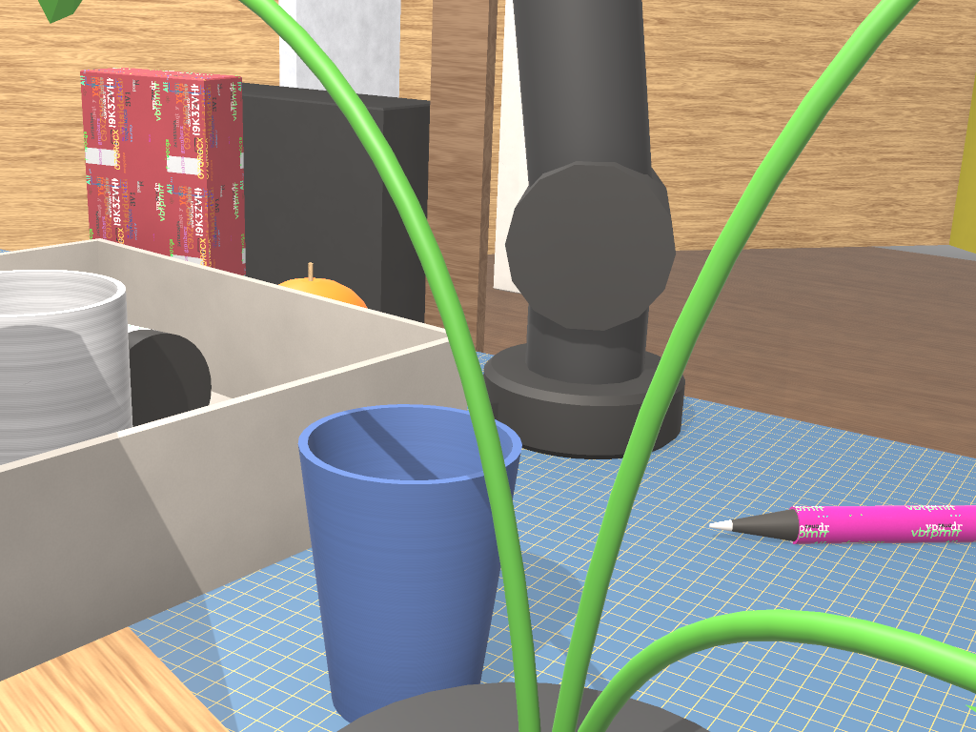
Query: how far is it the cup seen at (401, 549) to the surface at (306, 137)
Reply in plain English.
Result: As the crow flies, the cup seen at (401, 549) to the surface at (306, 137) is 222.6 cm.
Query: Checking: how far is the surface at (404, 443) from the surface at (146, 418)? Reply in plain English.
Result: The 3D distance between the surface at (404, 443) and the surface at (146, 418) comes to 18.3 cm.
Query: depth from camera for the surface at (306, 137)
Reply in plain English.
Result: The surface at (306, 137) sits 249.7 cm from the camera.
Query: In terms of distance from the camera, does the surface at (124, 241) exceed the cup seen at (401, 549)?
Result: Yes
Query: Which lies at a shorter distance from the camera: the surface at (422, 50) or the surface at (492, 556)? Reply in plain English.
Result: Between the surface at (492, 556) and the surface at (422, 50), the nearer to the camera turns out to be the surface at (492, 556).
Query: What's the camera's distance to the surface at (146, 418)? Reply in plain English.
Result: The depth of the surface at (146, 418) is 55.3 cm.
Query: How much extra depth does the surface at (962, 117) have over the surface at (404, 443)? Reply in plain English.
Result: With the surface at (404, 443) set to zero depth, the surface at (962, 117) sits at 414.1 cm.
